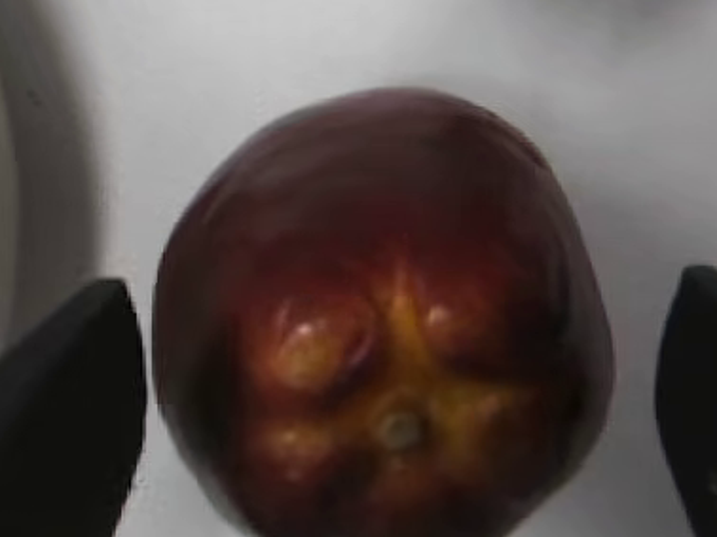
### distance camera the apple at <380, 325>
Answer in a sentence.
The apple at <380, 325> is at a depth of 9.1 cm.

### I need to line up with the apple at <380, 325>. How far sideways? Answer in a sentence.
With respect to the gripper tips, the lateral displacement of the apple at <380, 325> is 0.3 cm to the left.

